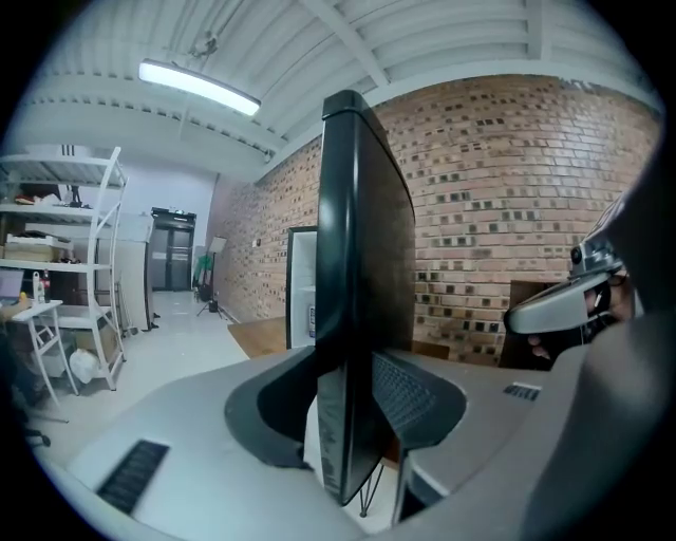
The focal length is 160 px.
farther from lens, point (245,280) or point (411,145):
Point (245,280)
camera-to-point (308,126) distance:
66.1in
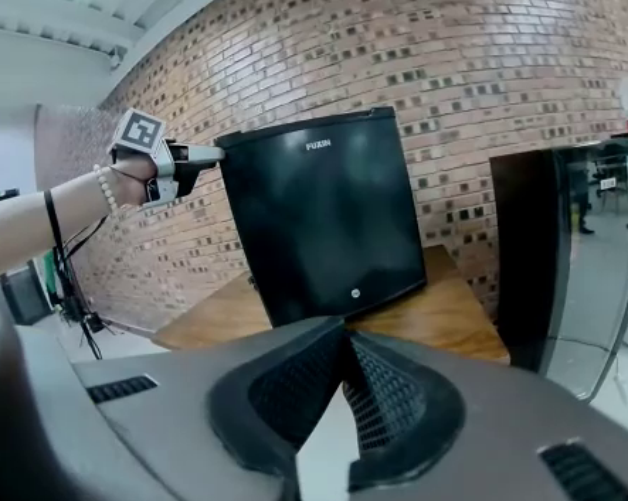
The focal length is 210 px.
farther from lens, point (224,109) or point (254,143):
Point (224,109)
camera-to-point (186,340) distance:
24.8in
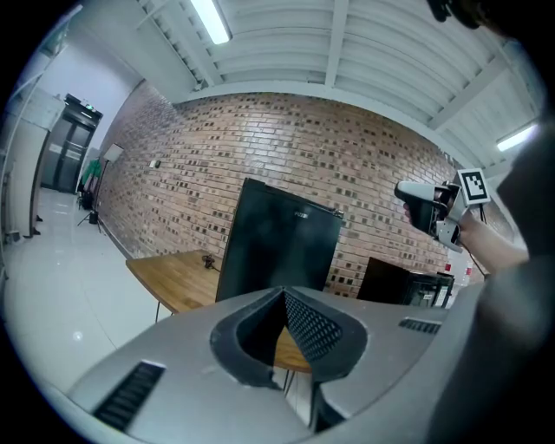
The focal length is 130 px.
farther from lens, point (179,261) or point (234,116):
Point (234,116)
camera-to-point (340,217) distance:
20.4in
